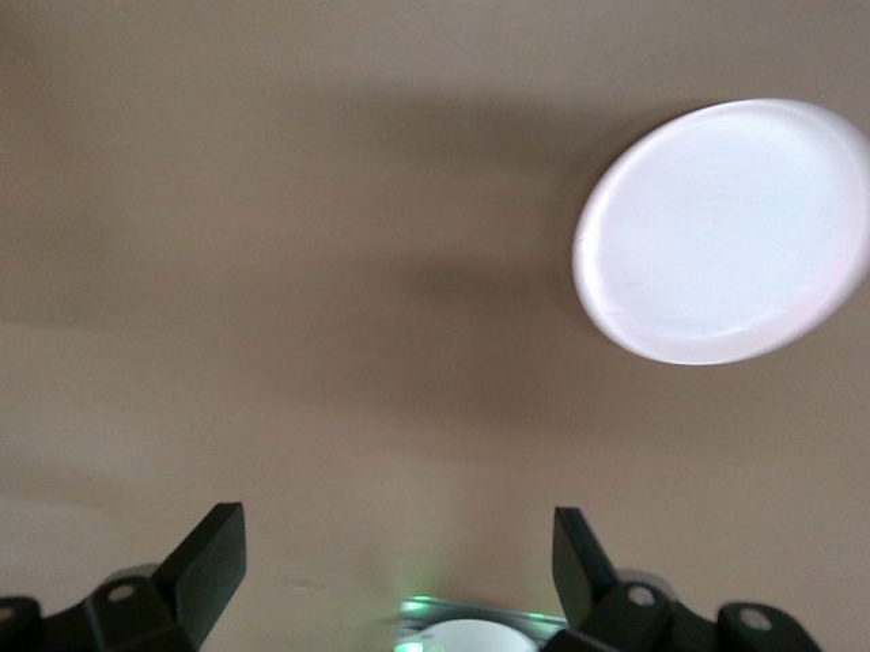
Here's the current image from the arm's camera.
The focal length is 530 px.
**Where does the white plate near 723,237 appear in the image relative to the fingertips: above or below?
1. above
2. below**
1.

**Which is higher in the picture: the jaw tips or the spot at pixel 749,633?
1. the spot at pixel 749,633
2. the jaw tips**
2.

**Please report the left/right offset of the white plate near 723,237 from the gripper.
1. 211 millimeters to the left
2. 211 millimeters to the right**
2.

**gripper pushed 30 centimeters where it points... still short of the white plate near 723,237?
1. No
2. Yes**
1.

